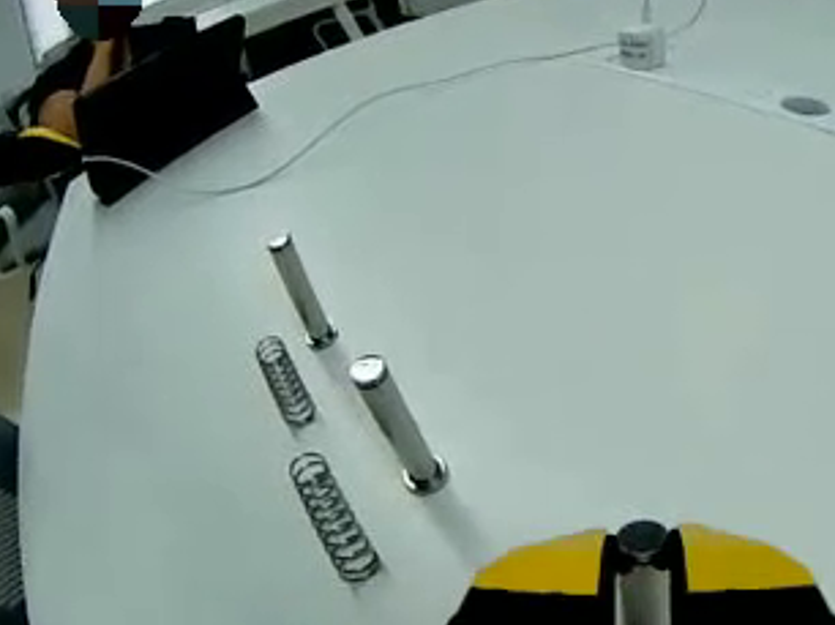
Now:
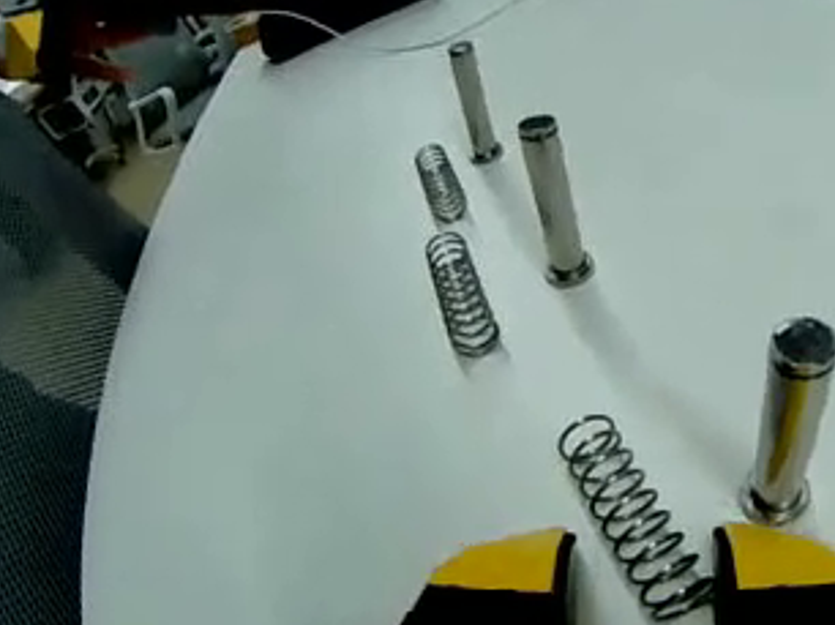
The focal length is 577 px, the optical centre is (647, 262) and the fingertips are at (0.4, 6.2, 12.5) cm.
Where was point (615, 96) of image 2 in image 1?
[439, 226]
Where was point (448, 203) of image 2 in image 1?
[296, 402]
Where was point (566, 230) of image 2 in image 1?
[413, 442]
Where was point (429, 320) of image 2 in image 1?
[307, 539]
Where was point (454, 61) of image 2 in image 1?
[273, 252]
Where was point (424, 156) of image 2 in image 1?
[263, 347]
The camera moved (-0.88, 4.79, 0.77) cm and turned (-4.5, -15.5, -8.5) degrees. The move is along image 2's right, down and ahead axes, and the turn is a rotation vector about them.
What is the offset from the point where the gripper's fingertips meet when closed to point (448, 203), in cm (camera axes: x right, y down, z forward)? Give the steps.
In image 1: (296, 402)
Lens distortion: too large to triangulate
Depth: about 22.7 cm
Right of the camera: about -8.2 cm
Down from the camera: about -2.4 cm
From the fingertips = (right, down, depth) - fingertips = (-8.2, -2.4, 22.7) - (0.4, 6.2, 12.5) = (-8.6, -8.6, 10.2) cm
Between the fingers? no
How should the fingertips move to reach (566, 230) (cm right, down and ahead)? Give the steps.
In image 1: (413, 442)
Lens distortion: too large to triangulate
Depth: about 18.1 cm
Right of the camera = (x - centre x) * depth / focal length = (566 - 647) * 18.1 / 577 = -2.5 cm
Down from the camera = (y - centre y) * depth / focal length = (230 - 262) * 18.1 / 577 = -1.0 cm
From the fingertips = (right, down, depth) - fingertips = (-2.5, -1.0, 18.1) - (0.4, 6.2, 12.5) = (-2.9, -7.2, 5.6) cm
Between the fingers? no
